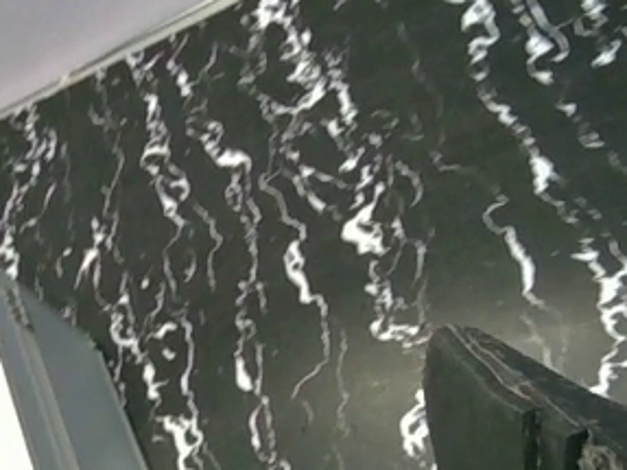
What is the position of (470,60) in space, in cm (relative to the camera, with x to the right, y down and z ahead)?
(11.5, -13.0, 65.8)

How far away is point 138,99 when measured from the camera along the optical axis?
0.765 metres

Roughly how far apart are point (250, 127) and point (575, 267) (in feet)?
0.924

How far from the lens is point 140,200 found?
0.702 metres

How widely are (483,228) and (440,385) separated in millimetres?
451

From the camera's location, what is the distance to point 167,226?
0.678m

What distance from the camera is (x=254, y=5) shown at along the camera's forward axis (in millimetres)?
774

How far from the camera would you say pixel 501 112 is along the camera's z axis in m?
0.626

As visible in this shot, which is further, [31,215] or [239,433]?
[31,215]

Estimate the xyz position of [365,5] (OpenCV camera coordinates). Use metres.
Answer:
(0.042, -0.190, 0.725)

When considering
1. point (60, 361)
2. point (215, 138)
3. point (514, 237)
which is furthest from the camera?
point (215, 138)

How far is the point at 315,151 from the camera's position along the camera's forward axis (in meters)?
0.664

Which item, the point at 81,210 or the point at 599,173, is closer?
the point at 599,173

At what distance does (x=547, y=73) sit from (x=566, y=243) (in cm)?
13.9

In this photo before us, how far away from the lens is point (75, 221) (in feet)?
2.344

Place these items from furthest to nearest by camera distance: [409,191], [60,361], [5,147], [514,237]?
[5,147] > [409,191] > [514,237] > [60,361]

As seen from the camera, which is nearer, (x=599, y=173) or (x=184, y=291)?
(x=599, y=173)

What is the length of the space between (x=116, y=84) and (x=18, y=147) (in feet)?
0.367

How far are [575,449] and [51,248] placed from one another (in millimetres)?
663

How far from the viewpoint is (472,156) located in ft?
2.017

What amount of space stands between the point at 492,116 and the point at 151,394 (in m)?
0.312

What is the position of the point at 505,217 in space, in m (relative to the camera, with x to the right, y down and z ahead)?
(0.125, -0.011, 0.583)

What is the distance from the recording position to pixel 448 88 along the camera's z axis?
0.652m
